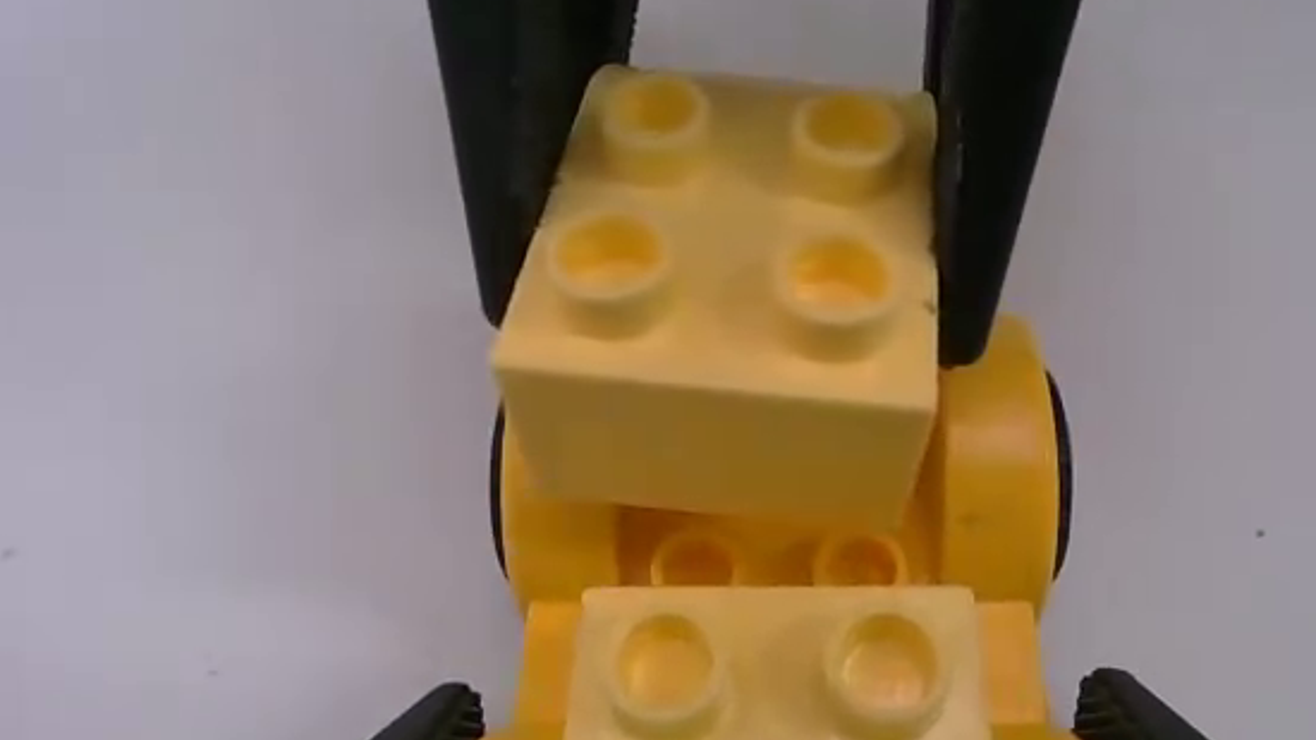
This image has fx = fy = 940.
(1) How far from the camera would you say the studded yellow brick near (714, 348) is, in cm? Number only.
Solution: 7.3
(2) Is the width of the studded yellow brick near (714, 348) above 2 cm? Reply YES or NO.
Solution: YES
